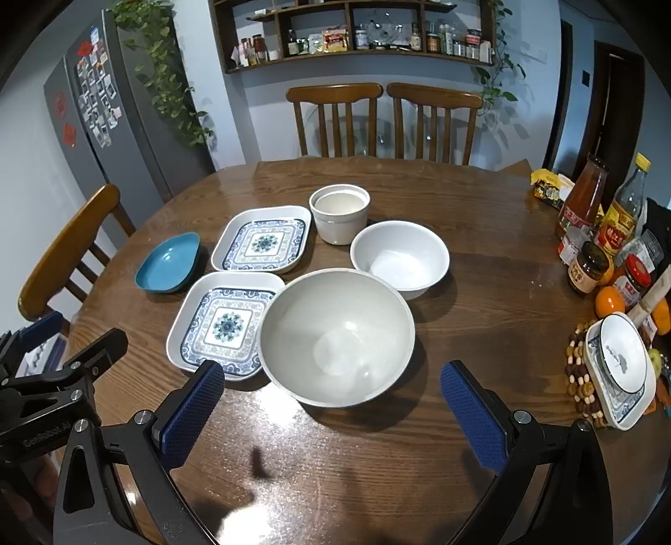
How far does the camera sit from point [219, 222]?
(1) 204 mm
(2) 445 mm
(2)

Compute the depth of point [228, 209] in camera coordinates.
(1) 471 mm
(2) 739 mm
(1)

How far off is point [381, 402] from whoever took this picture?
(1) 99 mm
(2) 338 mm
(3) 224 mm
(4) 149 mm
(3)

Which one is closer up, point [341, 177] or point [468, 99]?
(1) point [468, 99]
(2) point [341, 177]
(2)

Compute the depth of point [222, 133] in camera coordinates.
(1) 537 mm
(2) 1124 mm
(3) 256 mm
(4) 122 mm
(2)

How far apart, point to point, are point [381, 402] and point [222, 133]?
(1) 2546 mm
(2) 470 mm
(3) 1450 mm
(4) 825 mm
(3)

